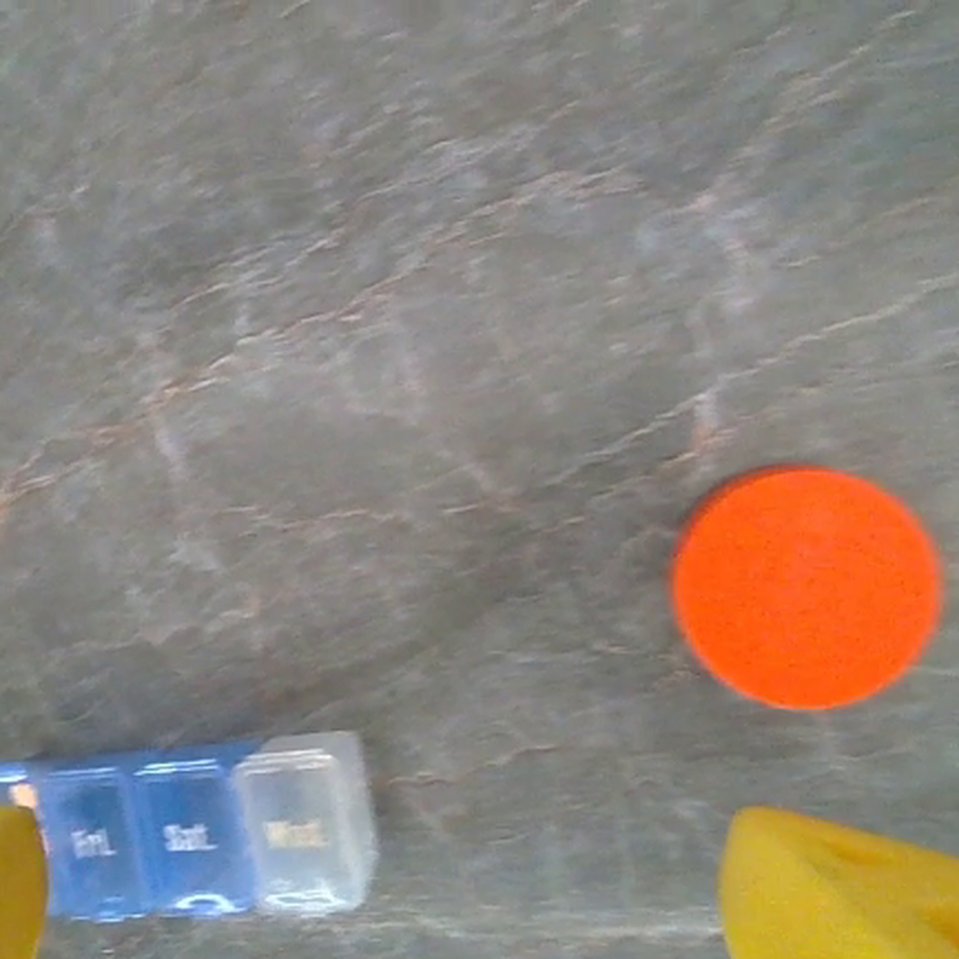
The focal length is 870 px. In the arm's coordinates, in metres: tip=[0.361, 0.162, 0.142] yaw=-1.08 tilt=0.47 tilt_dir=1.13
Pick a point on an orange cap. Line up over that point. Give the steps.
Orange cap: pixel (807, 581)
Going straight down, the gripper lands at: (529, 626)
Offset right in the image ≈ 0.060 m
Offset up in the image ≈ 0.017 m
Image right, in the arm's axes = (cos(yaw), sin(yaw)) = (cos(-1.08), sin(-1.08)) = (0.471, -0.882)
Image up, in the arm's axes = (-sin(yaw), cos(yaw)) = (0.882, 0.471)
Move = offset right × image right + offset up × image up = 0.060 × (0.471, -0.882) + 0.017 × (0.882, 0.471) = (0.043, -0.045) m
New position = tip + move = (0.361, 0.162) + (0.043, -0.045) = (0.404, 0.117) m
Distance to move = √(0.043² + (-0.045)²) = 0.062 m
Already lined up (within 0.02 m)? 0.062 ≥ 0.02, so no
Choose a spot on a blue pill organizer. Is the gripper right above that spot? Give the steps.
Blue pill organizer: pixel (207, 831)
Going straight down, the gripper lands at: (529, 626)
Offset right in the image ≈ -0.077 m
Offset up in the image ≈ -0.052 m
Image right, in the arm's axes = (cos(yaw), sin(yaw)) = (cos(-1.08), sin(-1.08)) = (0.471, -0.882)
Image up, in the arm's axes = (-sin(yaw), cos(yaw)) = (0.882, 0.471)
Move = offset right × image right + offset up × image up = -0.077 × (0.471, -0.882) + (-0.052) × (0.882, 0.471) = (-0.082, 0.043) m
New position = tip + move = (0.361, 0.162) + (-0.082, 0.043) = (0.279, 0.205) m
Distance to move = √((-0.082)² + 0.043²) = 0.093 m
Lined up (within 0.02 m)? 0.093 ≥ 0.02, so no
